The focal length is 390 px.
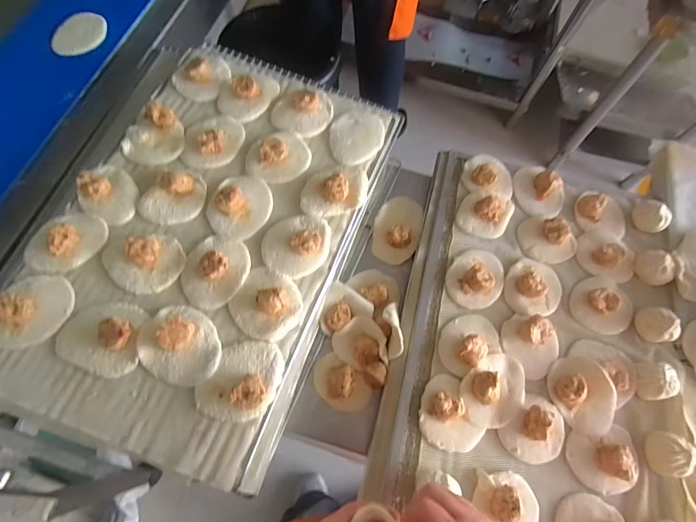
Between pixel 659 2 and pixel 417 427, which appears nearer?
pixel 417 427

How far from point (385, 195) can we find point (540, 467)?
1.583ft

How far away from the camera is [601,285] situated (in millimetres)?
630

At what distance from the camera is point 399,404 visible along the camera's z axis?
55.3 cm

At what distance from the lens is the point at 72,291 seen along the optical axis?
1.778 feet

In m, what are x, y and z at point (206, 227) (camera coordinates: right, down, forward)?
(-0.205, -0.049, 0.582)

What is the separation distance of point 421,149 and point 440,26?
53.6cm

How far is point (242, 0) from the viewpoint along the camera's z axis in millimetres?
1926

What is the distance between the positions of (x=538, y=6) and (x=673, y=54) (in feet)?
1.997

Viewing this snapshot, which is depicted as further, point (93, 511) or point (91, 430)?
point (93, 511)

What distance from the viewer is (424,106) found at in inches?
72.11

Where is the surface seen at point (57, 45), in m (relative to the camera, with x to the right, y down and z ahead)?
(-0.522, -0.388, 0.723)

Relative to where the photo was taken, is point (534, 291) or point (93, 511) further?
point (93, 511)

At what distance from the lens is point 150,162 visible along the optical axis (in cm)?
61.2

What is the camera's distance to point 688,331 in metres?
0.582

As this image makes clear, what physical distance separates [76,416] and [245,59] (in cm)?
60.9

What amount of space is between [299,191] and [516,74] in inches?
58.70

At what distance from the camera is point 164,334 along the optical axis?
497 mm

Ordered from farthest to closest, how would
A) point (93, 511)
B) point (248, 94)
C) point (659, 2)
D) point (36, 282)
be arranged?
point (93, 511), point (659, 2), point (248, 94), point (36, 282)

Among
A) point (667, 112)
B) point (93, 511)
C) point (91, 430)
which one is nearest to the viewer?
point (91, 430)

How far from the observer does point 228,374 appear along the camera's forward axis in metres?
0.504

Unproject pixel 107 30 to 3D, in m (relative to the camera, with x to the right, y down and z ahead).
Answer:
(-0.474, -0.458, 0.790)

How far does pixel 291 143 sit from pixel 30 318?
0.422m
